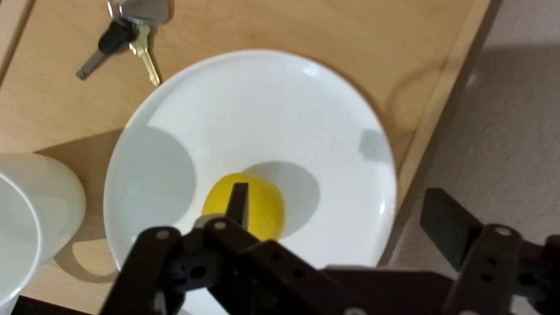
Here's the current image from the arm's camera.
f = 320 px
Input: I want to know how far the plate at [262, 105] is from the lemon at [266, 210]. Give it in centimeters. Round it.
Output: 10 centimeters
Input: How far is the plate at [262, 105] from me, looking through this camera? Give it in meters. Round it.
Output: 0.29 meters
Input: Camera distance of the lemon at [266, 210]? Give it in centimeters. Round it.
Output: 24 centimeters
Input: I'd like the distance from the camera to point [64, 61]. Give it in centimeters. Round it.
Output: 26 centimeters
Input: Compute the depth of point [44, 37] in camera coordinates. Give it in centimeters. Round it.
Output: 26 centimeters
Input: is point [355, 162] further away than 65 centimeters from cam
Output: no
